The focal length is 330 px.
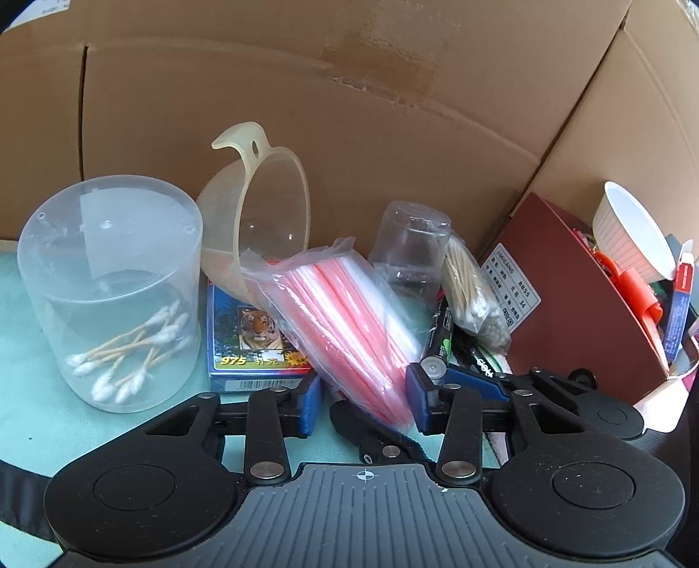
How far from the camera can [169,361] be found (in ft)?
0.467

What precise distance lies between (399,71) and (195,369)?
204 millimetres

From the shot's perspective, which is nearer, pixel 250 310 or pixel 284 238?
pixel 250 310

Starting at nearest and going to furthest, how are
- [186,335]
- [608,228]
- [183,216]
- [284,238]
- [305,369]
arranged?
[183,216]
[186,335]
[305,369]
[284,238]
[608,228]

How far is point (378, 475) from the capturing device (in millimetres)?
60

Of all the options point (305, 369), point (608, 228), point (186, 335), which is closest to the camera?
point (186, 335)

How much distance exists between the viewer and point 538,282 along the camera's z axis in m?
0.223

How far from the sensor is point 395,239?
0.206 meters

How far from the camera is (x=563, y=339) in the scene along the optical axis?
19.7 centimetres

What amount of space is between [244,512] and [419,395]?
0.081 m

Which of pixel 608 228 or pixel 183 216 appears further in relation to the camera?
pixel 608 228

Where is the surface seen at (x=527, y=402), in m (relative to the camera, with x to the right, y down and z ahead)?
(0.052, 0.033, 0.090)

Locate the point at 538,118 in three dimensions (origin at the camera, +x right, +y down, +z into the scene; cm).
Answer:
(13.3, -13.6, 19.5)

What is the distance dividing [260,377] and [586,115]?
309mm

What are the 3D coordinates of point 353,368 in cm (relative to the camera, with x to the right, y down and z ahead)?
(-0.4, 3.2, 14.4)

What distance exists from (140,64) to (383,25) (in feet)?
0.444

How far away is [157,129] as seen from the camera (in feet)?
0.470

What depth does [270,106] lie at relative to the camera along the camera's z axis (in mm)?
156

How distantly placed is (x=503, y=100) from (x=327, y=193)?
141 millimetres

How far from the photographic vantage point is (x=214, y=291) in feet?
0.581

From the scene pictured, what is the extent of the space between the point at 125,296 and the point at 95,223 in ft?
0.151

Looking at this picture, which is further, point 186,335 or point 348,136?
point 348,136

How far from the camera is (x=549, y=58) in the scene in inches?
6.10
